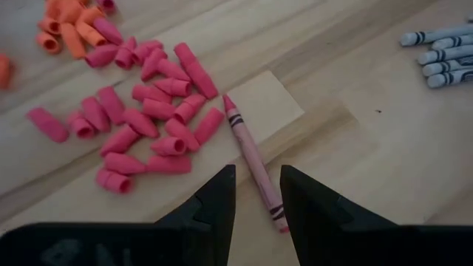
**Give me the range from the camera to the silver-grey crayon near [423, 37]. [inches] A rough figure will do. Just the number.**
7

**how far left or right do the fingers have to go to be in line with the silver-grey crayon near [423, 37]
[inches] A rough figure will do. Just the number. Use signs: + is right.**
+5

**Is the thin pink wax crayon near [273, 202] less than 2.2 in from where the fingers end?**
yes

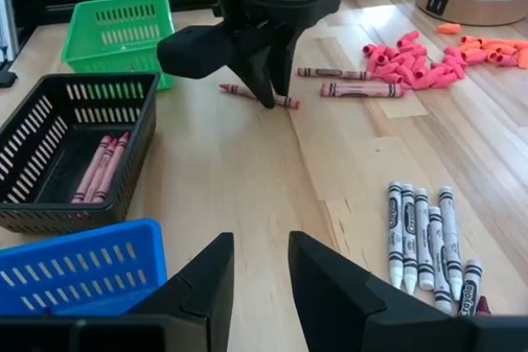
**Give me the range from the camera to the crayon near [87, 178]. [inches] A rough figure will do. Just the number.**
11

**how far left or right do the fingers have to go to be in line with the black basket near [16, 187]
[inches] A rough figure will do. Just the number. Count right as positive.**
-7

